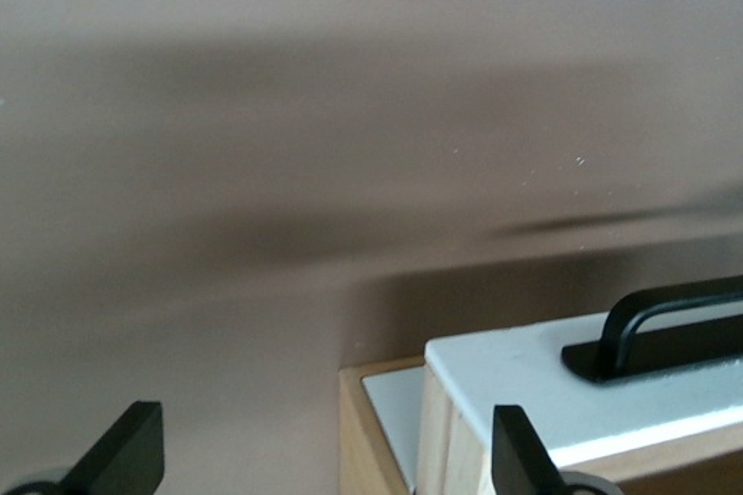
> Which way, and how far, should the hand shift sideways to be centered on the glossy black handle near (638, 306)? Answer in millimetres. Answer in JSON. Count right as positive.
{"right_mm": 138}
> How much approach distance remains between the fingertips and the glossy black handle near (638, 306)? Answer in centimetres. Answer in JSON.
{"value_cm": 9.8}
